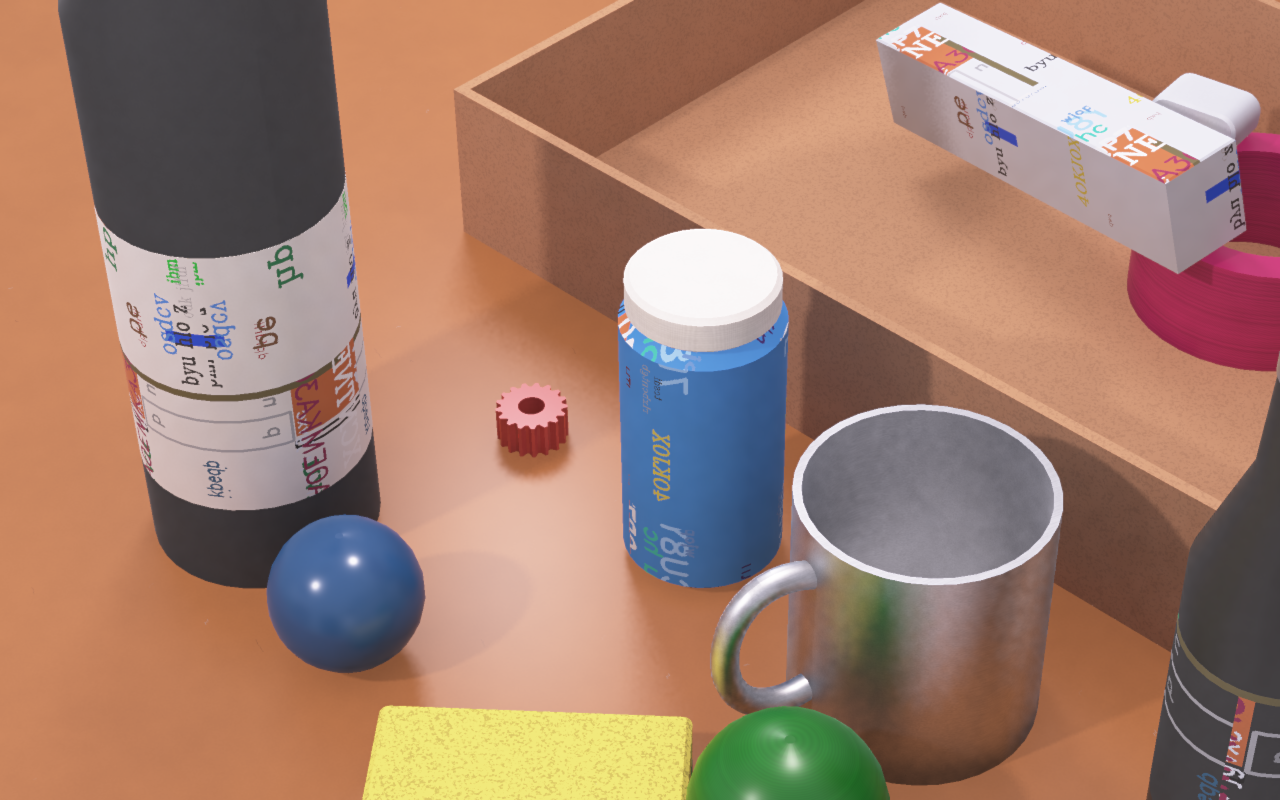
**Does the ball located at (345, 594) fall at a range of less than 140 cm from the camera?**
Yes.

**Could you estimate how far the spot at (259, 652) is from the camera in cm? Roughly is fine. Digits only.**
92

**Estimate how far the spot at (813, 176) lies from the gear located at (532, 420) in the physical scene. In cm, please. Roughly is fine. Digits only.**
22

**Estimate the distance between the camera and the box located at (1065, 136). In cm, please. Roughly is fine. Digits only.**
102

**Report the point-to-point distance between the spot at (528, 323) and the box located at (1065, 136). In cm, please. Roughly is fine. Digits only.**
24

